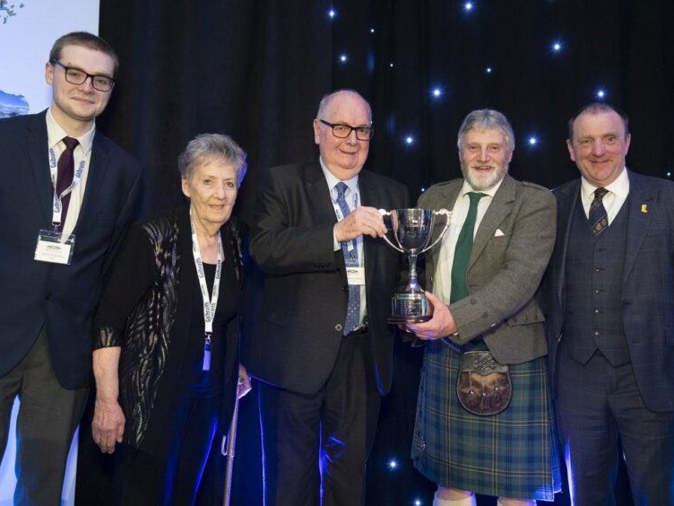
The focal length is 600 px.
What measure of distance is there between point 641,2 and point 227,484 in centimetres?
321

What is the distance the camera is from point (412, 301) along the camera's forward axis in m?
2.20

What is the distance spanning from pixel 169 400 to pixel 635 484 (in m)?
1.92

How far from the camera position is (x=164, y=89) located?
2894 millimetres

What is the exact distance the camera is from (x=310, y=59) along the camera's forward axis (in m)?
3.04

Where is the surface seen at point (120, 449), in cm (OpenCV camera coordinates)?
(-86, 78, 236)

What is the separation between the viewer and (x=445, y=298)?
256cm

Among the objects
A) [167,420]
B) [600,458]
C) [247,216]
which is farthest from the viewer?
[247,216]

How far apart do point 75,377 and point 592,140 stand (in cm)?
240

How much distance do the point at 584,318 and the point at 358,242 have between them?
104 centimetres

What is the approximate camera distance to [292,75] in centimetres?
303

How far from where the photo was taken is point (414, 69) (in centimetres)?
326

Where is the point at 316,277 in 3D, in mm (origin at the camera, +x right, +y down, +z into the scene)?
(-79, 97, 2346)

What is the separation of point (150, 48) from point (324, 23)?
2.88 feet

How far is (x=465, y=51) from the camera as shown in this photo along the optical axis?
10.7 feet

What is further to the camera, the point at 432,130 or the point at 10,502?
the point at 432,130

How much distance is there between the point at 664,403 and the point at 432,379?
36.9 inches

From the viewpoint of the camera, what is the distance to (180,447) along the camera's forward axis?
7.18ft

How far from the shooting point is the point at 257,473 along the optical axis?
115 inches

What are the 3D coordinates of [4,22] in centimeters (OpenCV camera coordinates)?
(-143, -99, 257)

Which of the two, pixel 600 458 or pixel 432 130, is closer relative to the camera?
pixel 600 458

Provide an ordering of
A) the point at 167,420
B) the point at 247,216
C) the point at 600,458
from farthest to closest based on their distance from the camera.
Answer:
the point at 247,216, the point at 600,458, the point at 167,420

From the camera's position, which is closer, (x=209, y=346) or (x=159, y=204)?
(x=209, y=346)
